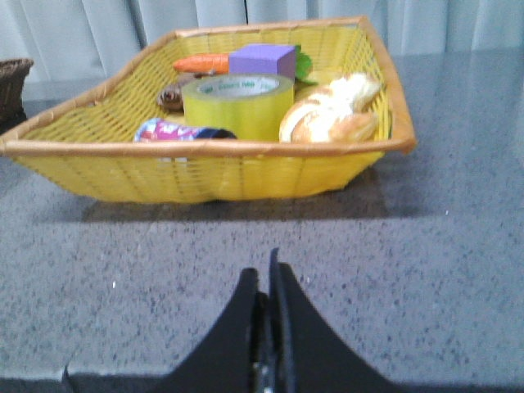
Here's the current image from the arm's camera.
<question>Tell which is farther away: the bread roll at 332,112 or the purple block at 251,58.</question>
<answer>The purple block</answer>
